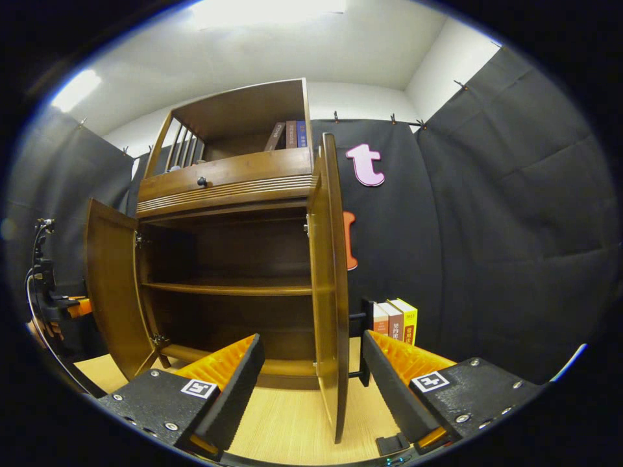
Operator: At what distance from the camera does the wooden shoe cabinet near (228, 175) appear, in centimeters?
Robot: 46.8 centimeters
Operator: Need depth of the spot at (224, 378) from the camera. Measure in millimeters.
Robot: 77 millimeters
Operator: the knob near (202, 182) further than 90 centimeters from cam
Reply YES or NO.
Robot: NO
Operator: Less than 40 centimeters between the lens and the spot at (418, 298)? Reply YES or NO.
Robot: NO
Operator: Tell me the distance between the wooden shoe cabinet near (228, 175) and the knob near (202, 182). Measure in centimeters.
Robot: 7.1 centimeters
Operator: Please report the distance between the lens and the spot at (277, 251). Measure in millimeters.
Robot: 735 millimeters
